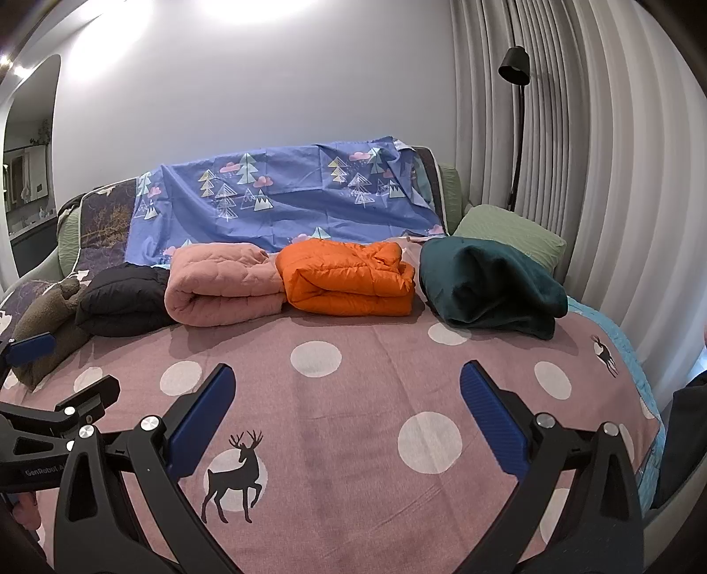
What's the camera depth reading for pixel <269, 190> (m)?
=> 1.075 m.
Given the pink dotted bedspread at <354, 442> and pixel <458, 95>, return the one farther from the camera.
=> Pixel <458, 95>.
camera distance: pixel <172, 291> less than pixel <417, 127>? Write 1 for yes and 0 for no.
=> 1
